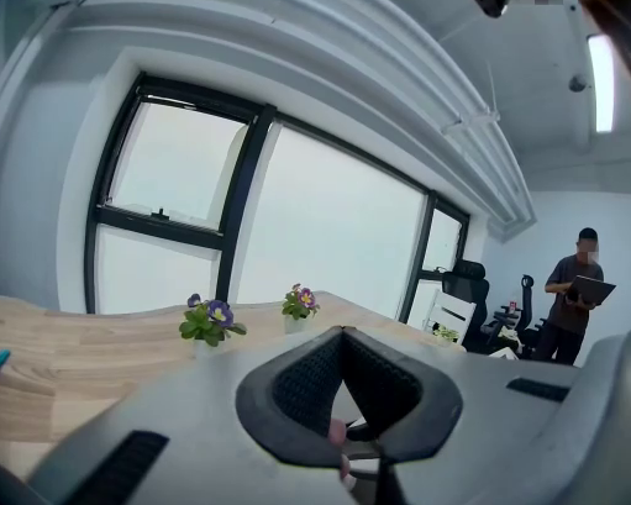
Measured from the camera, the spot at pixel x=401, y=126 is 106 cm away.
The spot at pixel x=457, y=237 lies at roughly 199 cm from the camera.
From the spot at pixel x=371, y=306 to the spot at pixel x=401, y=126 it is 152 cm.
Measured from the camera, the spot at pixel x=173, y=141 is 88 cm away.
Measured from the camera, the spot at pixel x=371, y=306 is 165 cm away.
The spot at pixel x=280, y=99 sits 89 cm from the camera.
